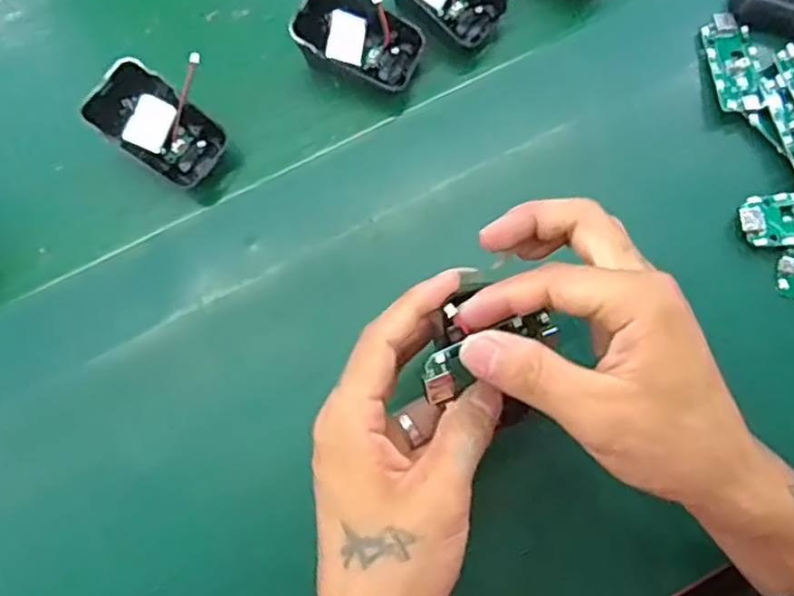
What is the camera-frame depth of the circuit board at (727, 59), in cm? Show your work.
Edge pixels: (719, 14), (749, 114)
Actual size across the view ≈ 6.1 cm
Size in the image = √((749 − 719)² + (114 − 14)²) = 104 px
Focal length ≈ 690 px
Depth = focal length × actual size / size in the image = 690 × 6.1 / 104 = 40.5 cm
